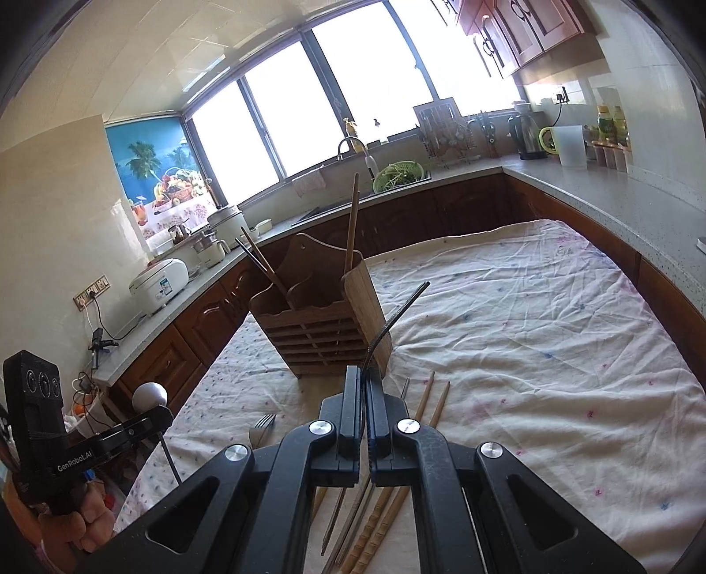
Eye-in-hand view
Point column 389, row 137 appears at a camera distance of 1.58 metres.
Point column 529, row 422 appears at a camera distance of 0.19 metres.
For point column 238, row 149 versus point column 340, row 86, closer to the camera is point column 340, row 86.
A straight line from point column 238, row 149 to point column 389, row 137 would be 1.28 metres long.
